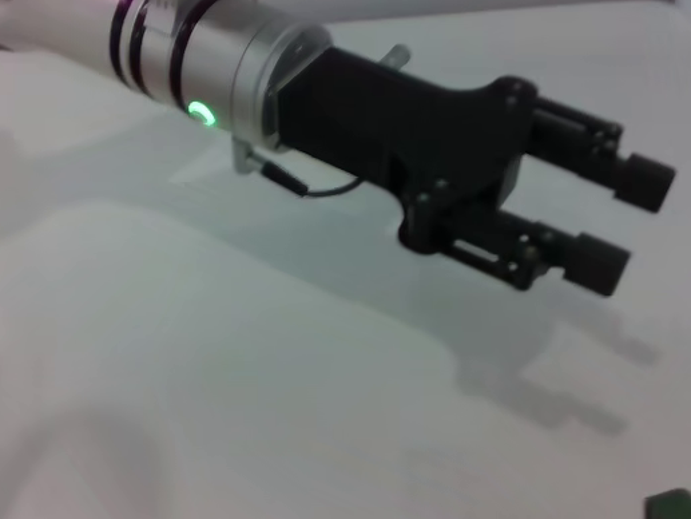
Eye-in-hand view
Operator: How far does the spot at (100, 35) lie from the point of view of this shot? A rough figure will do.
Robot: roughly 35 centimetres
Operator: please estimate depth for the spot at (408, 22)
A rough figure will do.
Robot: roughly 72 centimetres
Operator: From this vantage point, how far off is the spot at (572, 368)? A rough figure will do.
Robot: roughly 45 centimetres
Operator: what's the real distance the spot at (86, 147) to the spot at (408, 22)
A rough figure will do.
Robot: roughly 31 centimetres
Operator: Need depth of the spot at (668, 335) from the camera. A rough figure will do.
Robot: roughly 47 centimetres
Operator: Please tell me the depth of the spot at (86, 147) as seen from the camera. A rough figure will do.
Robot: roughly 58 centimetres
